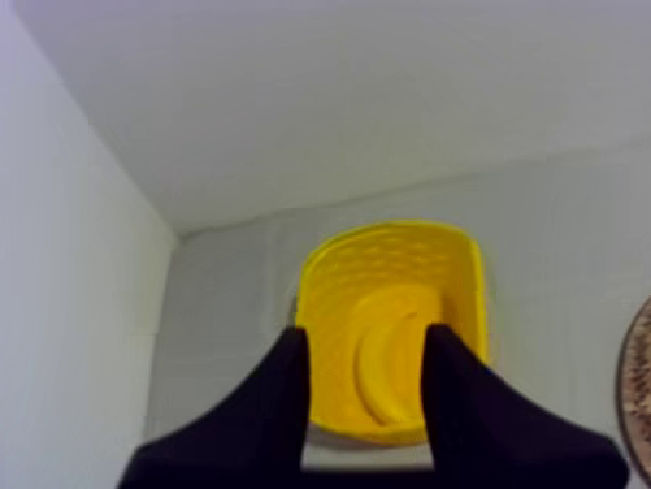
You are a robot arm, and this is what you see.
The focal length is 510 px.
Question: Say which is nearer to the lens: the yellow basket located at x=390, y=237 or the point at x=394, y=134.
Answer: yellow basket located at x=390, y=237

Question: Find the distance between the banana located at x=378, y=372 and the camera. I need it in cm. Digits only.
Answer: 56.9

Question: Depth to the point at x=9, y=320, please. I need it in cm. Digits only.
Answer: 46.0

Question: I'd like the distance from the camera to the point at x=370, y=164. I need it in cm. Digits only.
Answer: 70.3

Question: I need to know: is the point at x=81, y=362 nearer the camera than the point at x=168, y=225 is? (yes/no)
Answer: Yes.

Question: When you look at this photo, can you tell me which of the two, the point at x=613, y=219 or the point at x=22, y=142, is positioned farther away from the camera that took it?
Answer: point at x=613, y=219

Question: Straight-line distance, the point at x=22, y=142 to the point at x=81, y=362, in cm? Digits only.
Answer: 27.4

Question: what's the real distance the point at x=370, y=164 to the banana located at x=378, y=372
I need it in cm. Digits only.
Answer: 29.4

